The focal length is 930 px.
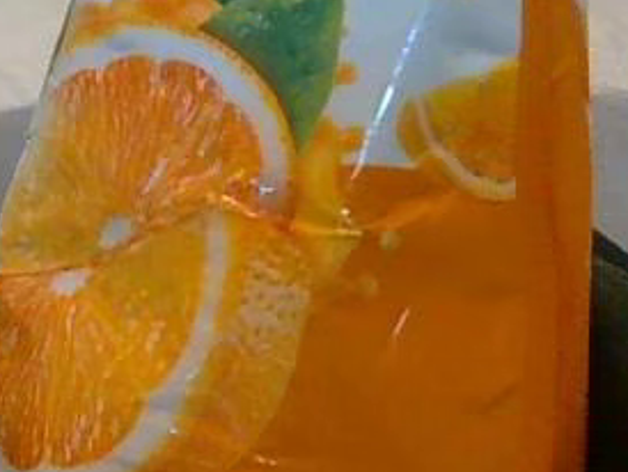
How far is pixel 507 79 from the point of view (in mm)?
70

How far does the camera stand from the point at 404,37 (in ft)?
0.223

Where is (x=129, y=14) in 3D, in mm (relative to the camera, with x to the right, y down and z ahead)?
(-14, -17, 72)

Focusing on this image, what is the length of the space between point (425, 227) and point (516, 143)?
0.033 ft

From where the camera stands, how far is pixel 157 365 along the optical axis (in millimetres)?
63

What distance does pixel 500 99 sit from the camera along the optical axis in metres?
0.070

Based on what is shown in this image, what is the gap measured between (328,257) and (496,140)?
0.015 m

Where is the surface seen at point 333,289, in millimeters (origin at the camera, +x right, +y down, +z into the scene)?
(1, 4, 64)

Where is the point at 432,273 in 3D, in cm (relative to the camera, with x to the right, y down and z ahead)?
(0.8, 0.2, 6.6)

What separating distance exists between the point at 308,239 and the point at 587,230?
0.025 metres

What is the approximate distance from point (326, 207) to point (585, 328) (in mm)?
25

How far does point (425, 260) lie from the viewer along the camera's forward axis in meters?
0.066

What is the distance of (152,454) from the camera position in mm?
62

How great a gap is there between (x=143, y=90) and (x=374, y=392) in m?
0.027

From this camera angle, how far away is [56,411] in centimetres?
6.4

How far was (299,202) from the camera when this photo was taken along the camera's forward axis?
0.214 feet

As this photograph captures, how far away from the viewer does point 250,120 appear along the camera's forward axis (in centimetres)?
6.7
